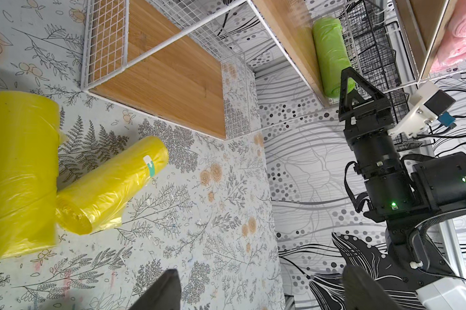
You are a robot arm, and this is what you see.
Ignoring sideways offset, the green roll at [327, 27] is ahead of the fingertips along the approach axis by 0.40 m.
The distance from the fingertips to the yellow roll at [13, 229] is 0.21 m.
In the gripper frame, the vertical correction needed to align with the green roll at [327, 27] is 0.08 m up.
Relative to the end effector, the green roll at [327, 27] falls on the right.
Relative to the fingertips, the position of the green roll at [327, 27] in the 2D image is higher.
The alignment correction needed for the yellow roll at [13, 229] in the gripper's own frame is 0.19 m to the left and 0.05 m down.
